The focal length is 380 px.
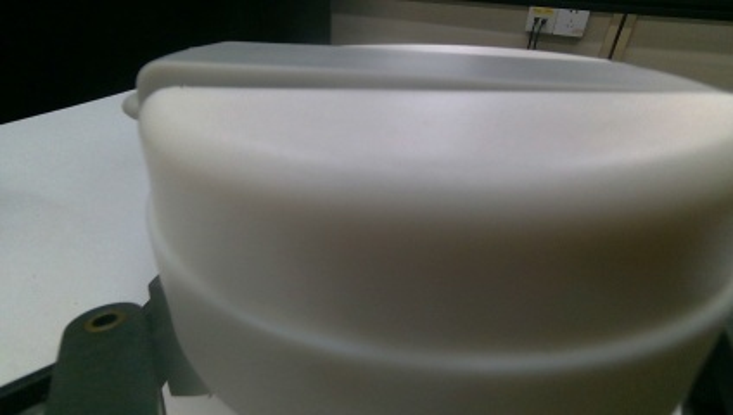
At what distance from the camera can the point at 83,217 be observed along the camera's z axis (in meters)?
0.259

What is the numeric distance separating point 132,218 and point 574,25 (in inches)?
54.34

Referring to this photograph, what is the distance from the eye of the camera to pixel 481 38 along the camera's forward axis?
1310 millimetres

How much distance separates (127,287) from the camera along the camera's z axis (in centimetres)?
20.6

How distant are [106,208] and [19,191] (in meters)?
0.079

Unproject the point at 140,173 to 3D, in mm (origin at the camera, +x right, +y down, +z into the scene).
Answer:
(-186, -28, 310)

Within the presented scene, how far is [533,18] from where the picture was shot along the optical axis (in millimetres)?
1235

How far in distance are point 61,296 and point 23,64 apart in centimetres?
75.9

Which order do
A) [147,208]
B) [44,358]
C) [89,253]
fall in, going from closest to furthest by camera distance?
[44,358] → [89,253] → [147,208]

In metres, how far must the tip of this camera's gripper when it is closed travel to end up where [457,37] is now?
1.409

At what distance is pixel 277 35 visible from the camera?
1179mm

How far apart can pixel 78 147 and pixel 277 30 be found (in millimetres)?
965

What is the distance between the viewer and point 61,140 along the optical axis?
0.358 metres

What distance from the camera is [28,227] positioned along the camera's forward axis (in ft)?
0.813

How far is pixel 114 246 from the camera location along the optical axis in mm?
234

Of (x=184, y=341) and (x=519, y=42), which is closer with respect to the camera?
(x=184, y=341)

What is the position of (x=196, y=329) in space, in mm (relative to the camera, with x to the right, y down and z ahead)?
(-31, 23, 69)

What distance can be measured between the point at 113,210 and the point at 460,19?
133.9 cm

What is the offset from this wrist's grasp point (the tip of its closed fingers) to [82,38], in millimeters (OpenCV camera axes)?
(-589, -351, 650)

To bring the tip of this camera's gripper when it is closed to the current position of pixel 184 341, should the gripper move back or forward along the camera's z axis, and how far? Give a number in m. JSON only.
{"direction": "back", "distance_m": 0.041}

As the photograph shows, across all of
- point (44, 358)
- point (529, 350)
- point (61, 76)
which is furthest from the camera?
point (61, 76)

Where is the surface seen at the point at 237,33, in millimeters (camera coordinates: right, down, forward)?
(-365, -494, 1065)

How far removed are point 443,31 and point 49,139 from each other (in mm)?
1281

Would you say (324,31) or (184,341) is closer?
(184,341)

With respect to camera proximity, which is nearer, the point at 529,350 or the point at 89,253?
the point at 529,350

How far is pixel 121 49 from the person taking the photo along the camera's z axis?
2.719ft

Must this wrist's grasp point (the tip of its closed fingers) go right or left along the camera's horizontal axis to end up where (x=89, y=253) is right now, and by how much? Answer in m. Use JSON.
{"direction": "left", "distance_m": 0.178}
